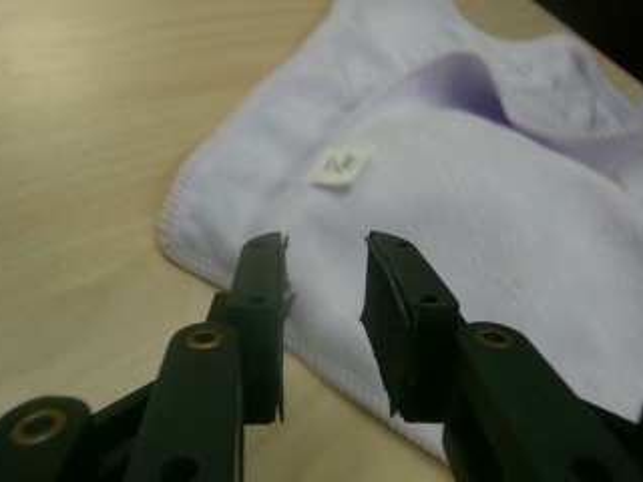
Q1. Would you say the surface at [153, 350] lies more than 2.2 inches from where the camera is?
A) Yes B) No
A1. A

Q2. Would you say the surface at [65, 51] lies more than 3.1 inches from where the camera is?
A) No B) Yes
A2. B

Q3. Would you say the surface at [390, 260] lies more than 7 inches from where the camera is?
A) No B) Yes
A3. A

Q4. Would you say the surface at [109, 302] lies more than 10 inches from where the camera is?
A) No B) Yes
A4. A

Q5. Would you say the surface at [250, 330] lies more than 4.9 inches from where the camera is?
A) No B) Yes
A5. A

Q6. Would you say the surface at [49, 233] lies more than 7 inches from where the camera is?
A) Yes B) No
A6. B

